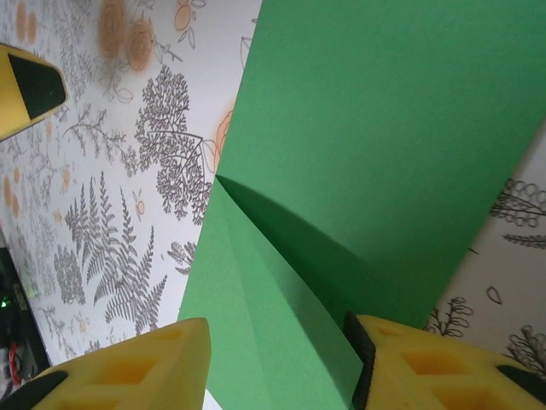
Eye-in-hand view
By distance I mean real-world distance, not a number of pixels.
distance from point <81, 331> to point <500, 61>: 32 cm.
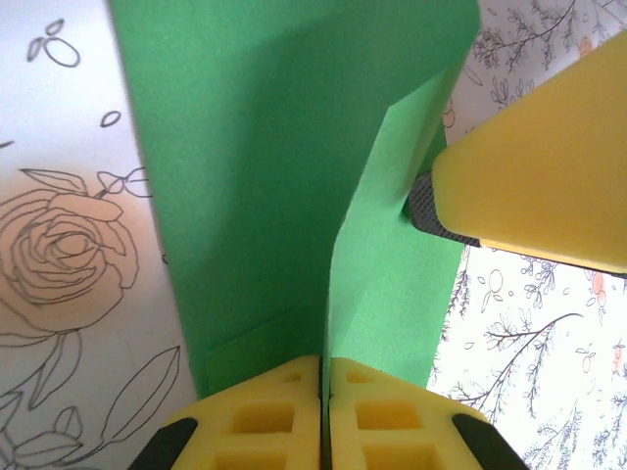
distance from point <159, 26> to point <382, 194>: 7 cm.
